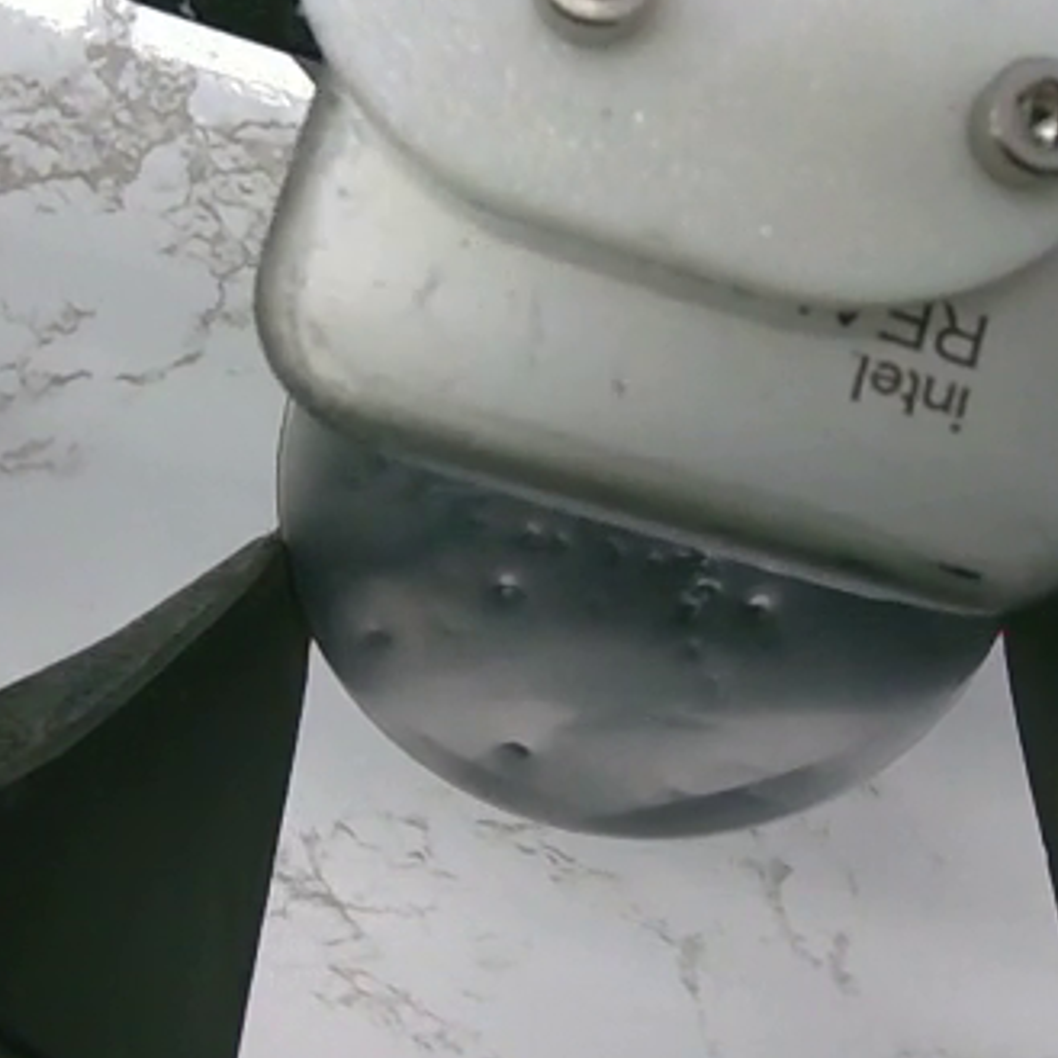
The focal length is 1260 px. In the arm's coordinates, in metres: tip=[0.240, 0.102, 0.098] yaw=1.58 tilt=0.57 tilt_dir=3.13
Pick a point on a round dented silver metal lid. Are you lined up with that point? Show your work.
Round dented silver metal lid: pixel (606, 680)
Where the gripper would land: (659, 583)
Error right in the image ≈ -0.007 m
Error up in the image ≈ -0.008 m
Image right, in the arm's axes = (cos(yaw), sin(yaw)) = (cos(1.58), sin(1.58)) = (-0.009, 1.000)
Image up, in the arm's axes = (-sin(yaw), cos(yaw)) = (-1.000, -0.009)
Move = error right × image right + error up × image up = -0.007 × (-0.009, 1.000) + (-0.008) × (-1.000, -0.009) = (0.008, -0.007) m
New position = tip + move = (0.240, 0.102) + (0.008, -0.007) = (0.248, 0.095) m
Distance to move = √(0.008² + (-0.007)²) = 0.011 m
Lined up (within 0.02 m)? 0.011 < 0.02, so yes
